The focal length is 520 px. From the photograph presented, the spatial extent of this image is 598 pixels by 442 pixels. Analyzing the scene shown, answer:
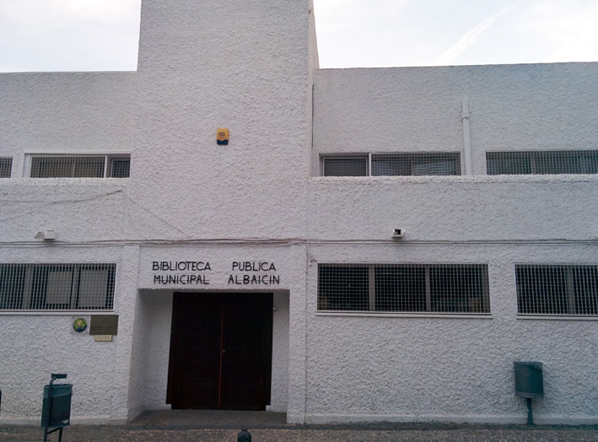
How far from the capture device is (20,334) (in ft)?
29.5

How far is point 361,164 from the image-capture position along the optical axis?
35.6ft

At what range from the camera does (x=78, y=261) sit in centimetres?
922

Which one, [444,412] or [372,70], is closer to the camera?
[444,412]

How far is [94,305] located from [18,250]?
1732mm

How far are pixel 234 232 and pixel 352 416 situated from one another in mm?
3625

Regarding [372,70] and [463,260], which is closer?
[463,260]

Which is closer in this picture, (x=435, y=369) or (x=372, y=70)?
(x=435, y=369)

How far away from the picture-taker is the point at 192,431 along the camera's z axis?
8.05 meters

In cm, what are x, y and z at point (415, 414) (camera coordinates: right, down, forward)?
(188, 312, 844)

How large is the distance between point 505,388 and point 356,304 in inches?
107

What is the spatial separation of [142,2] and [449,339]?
8.24m

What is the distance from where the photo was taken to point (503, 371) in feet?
27.7

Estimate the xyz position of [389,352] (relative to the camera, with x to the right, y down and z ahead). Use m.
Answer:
(1.48, 2.16, 8.59)

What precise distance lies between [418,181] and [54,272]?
21.7 ft

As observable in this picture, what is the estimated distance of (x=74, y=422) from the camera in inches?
342

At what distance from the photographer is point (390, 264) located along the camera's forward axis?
351 inches

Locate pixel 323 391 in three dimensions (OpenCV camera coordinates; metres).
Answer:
(0.40, 2.80, 8.57)

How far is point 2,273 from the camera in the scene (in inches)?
368

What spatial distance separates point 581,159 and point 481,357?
4798 millimetres

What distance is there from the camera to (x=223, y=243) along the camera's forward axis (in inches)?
357
